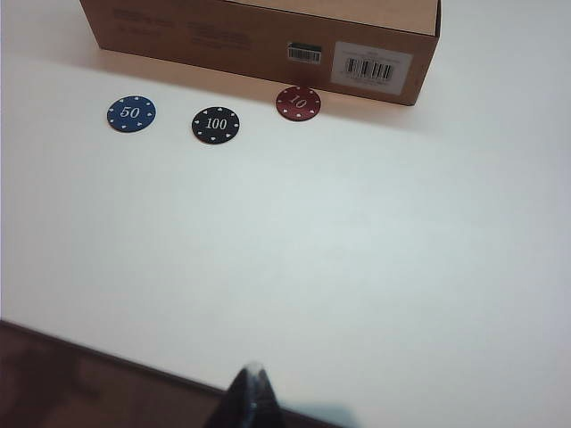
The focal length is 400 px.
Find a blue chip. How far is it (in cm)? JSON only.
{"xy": [131, 114], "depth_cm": 33.4}
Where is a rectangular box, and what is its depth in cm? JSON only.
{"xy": [259, 40], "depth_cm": 32.8}
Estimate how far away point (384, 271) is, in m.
0.27
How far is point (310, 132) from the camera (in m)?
0.33
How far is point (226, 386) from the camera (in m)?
0.23
